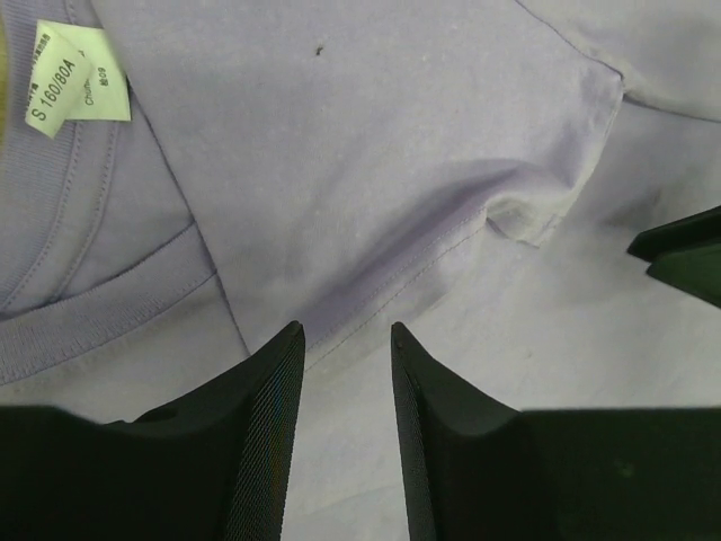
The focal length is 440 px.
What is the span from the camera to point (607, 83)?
221 mm

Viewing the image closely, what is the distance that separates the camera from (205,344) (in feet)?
0.561

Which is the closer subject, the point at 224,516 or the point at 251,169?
the point at 224,516

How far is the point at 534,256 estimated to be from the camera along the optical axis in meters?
0.244

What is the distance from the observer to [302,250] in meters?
0.177

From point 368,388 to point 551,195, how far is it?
0.417 feet

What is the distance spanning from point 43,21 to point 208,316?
10.1cm

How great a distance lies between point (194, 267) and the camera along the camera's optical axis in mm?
159

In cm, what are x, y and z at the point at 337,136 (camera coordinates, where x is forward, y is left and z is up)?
(16.9, 1.0, 5.3)

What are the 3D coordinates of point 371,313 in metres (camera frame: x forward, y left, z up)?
(0.186, -0.003, -0.016)

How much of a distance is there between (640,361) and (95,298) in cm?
36.9

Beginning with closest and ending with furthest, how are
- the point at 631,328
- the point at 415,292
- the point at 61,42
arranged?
the point at 61,42 → the point at 415,292 → the point at 631,328

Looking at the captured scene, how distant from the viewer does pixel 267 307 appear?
177 millimetres

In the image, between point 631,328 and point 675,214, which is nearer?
point 675,214

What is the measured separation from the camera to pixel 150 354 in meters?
0.162

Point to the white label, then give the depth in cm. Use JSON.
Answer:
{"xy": [72, 77], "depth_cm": 11.9}

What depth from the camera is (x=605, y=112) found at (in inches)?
8.96

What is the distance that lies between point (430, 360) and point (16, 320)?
13.1 cm
